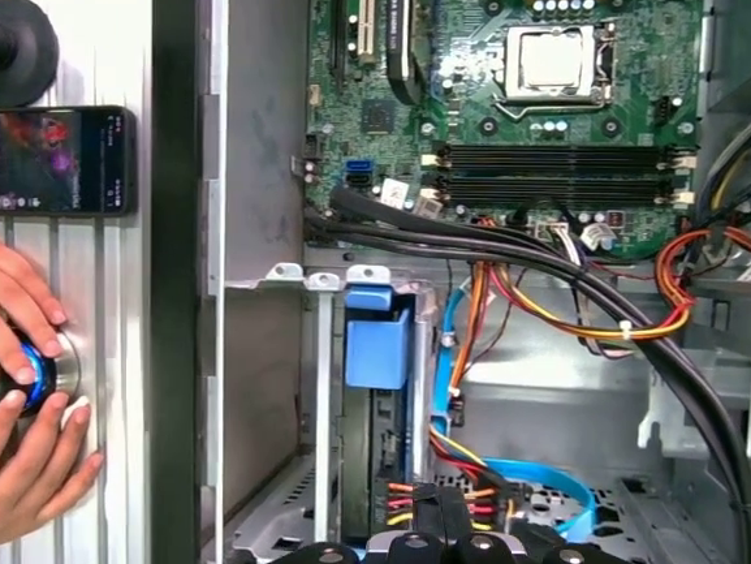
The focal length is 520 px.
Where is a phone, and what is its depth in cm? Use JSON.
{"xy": [61, 159], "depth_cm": 38.4}
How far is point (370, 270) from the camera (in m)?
0.20
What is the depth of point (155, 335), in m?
0.20
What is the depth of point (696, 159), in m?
0.32
